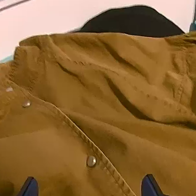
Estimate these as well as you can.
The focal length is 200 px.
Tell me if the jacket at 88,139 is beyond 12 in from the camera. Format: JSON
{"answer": false}
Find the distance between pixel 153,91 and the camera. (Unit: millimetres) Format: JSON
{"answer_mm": 287}
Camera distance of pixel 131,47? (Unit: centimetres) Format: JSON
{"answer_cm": 32.8}
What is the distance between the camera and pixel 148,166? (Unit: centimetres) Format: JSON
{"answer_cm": 17.7}
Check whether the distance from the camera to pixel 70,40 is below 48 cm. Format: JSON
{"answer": true}
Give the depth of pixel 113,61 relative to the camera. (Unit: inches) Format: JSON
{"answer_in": 12.6}
